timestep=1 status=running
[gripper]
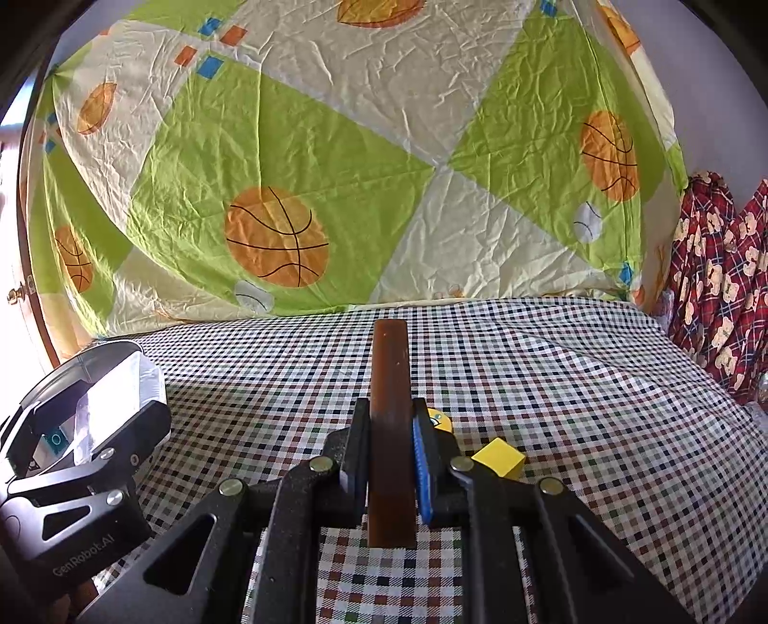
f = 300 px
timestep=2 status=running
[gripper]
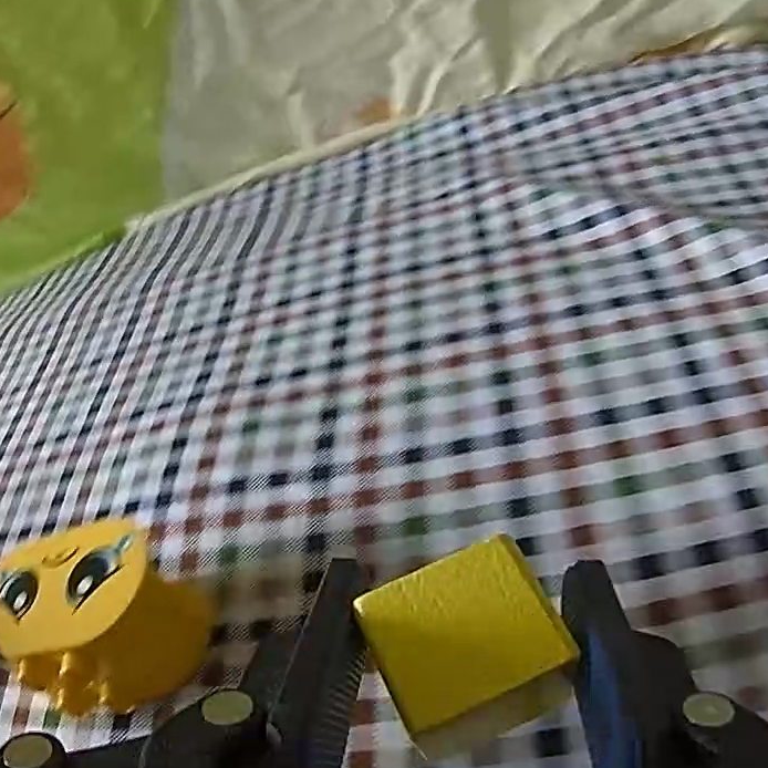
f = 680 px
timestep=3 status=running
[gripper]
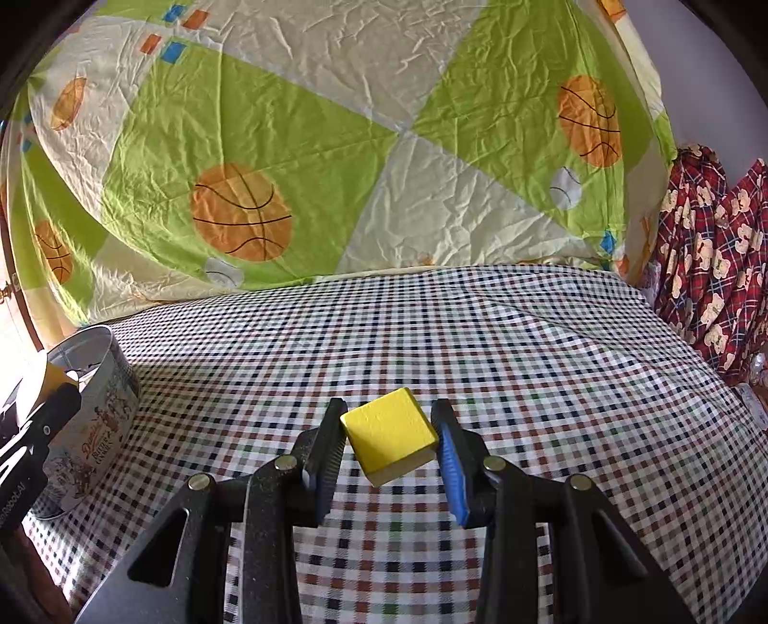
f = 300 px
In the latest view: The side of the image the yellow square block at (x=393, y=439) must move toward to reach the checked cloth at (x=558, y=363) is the right.
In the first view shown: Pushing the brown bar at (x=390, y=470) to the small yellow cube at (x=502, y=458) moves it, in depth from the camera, farther
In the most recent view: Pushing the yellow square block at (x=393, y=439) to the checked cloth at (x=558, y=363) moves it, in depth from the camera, farther
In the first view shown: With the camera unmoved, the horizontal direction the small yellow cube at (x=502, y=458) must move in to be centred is left.
